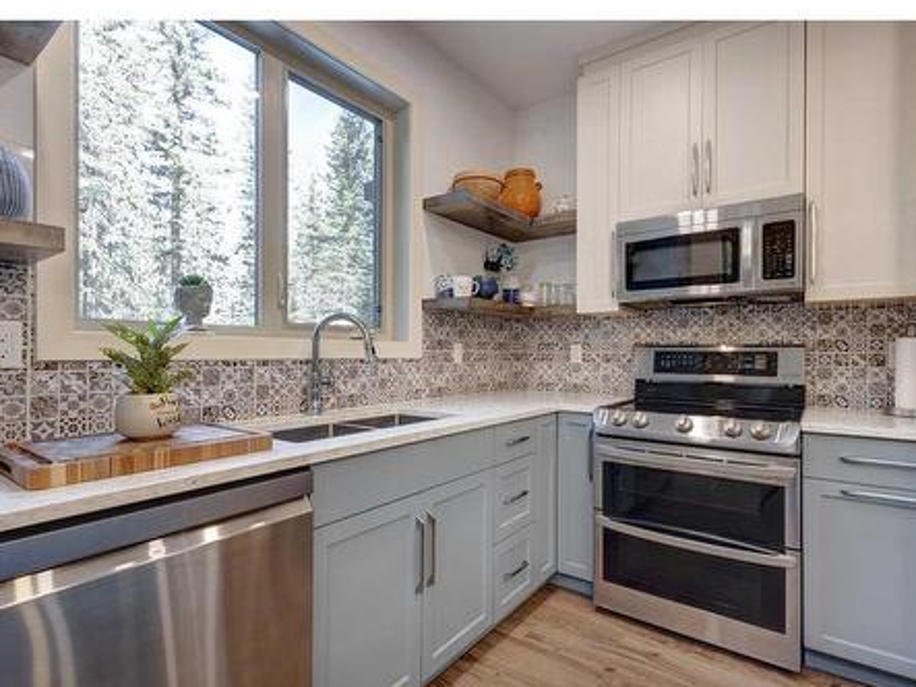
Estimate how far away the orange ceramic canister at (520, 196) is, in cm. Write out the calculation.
Opposite edges: (525, 166), (525, 218)
Real size ≈ 28.2 cm
Size in pixels = 218 - 166 = 52 px
Focal length ≈ 500 px
Distance from the camera = focal length · real size / size in pixels = 500 · 28.2 / 52 = 271.2 cm
